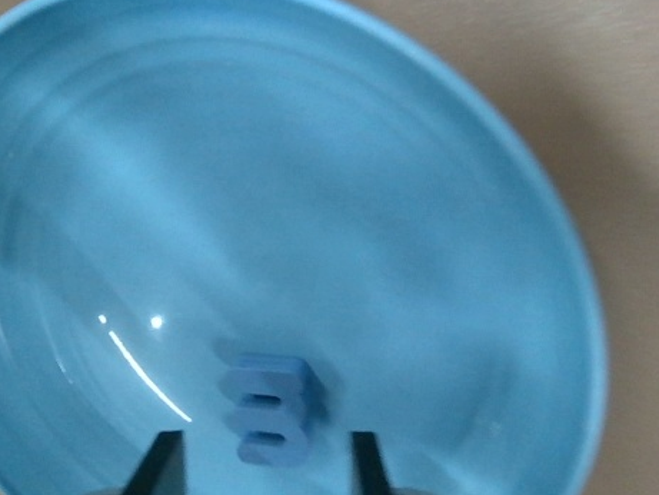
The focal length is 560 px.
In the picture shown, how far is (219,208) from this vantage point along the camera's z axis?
15.1 cm

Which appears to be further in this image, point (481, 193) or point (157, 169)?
point (157, 169)

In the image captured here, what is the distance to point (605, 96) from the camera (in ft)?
0.43

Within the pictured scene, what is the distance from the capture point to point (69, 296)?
0.559 ft

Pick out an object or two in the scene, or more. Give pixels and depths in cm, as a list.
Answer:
- round shallow medium-blue plate (55, 188): 15.8 cm

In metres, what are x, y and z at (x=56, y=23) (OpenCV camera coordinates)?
(-0.063, -0.052, 0.125)

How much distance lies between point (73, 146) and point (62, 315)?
0.186 feet

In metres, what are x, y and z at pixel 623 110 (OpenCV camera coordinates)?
(0.068, -0.032, 0.131)

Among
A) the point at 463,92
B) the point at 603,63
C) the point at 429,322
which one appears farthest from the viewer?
the point at 429,322

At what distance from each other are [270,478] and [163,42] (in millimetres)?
134

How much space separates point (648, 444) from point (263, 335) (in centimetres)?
11.3

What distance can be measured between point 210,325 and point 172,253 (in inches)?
0.96

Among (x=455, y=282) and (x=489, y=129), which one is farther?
(x=455, y=282)

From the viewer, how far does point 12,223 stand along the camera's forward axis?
0.16 meters

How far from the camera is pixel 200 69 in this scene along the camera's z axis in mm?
135

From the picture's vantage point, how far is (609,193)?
13.8 cm

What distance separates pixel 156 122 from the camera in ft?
0.48

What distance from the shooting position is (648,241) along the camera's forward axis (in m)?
0.14
